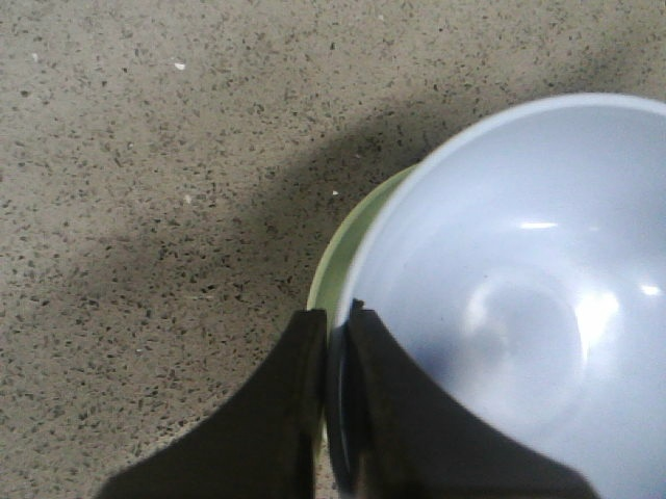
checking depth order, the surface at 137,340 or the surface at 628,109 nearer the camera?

The surface at 628,109.

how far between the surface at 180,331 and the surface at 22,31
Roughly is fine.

About 14 centimetres.

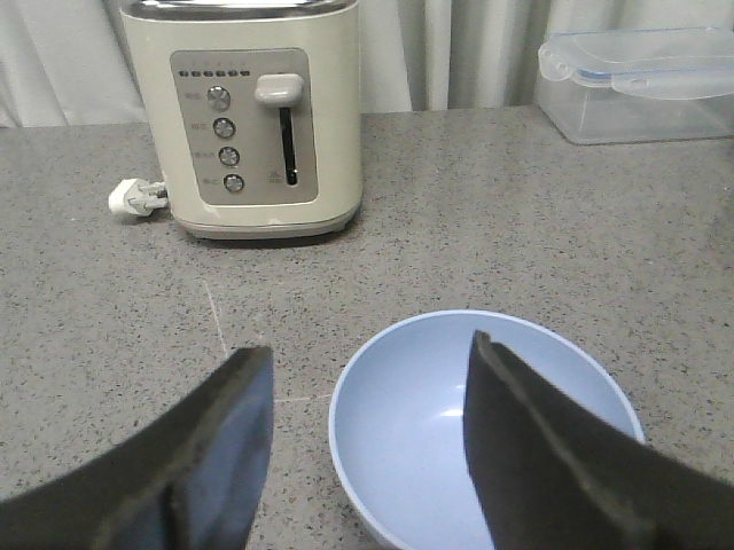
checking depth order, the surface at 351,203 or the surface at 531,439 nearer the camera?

The surface at 531,439.

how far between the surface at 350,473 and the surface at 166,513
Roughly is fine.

About 19 centimetres.

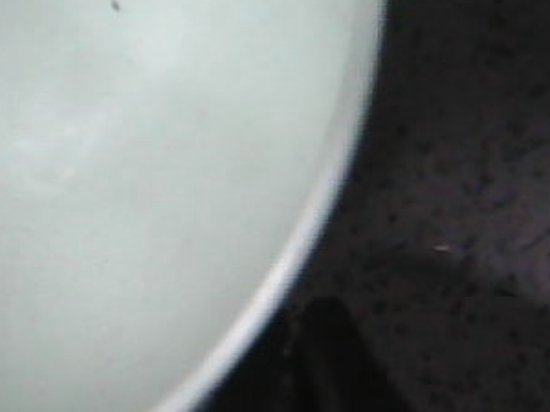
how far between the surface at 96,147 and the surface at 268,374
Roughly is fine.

About 7 centimetres.

